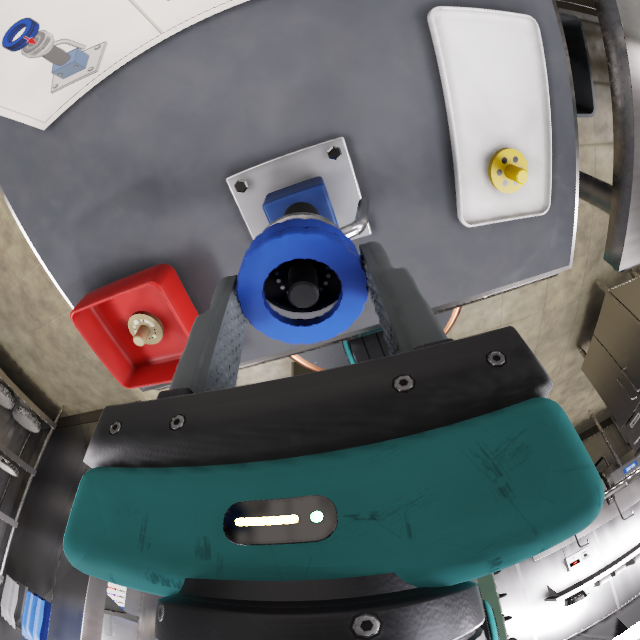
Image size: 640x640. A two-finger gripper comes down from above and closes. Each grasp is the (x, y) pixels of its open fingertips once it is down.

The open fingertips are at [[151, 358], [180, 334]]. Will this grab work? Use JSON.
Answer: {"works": false, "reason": "misses"}

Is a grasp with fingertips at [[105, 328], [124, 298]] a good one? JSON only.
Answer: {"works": false, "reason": "misses"}

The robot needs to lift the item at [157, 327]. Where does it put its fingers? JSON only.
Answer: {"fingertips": [[121, 313], [169, 343]]}

